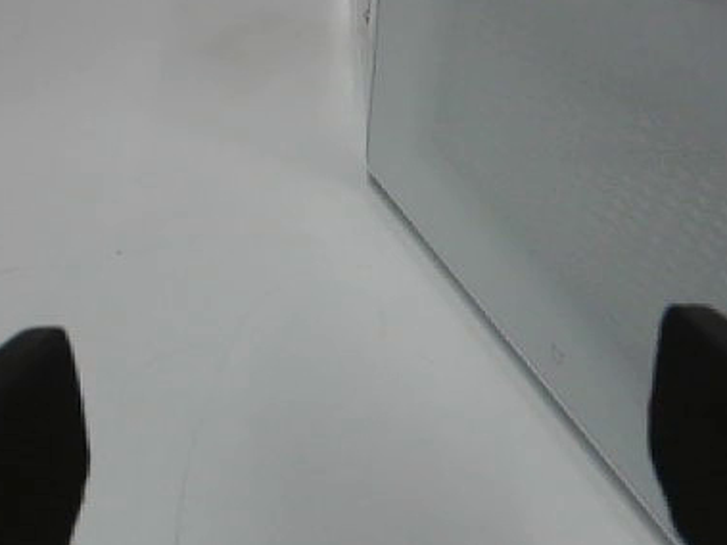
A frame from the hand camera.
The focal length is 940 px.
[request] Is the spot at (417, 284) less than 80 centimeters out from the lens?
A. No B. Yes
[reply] B
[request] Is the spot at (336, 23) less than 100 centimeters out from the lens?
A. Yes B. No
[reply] A
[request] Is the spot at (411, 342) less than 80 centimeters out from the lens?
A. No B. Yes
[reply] B
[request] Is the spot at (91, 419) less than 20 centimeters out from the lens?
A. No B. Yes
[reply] A
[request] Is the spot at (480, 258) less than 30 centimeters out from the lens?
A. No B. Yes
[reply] A
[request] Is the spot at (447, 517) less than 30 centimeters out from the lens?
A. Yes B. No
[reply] B
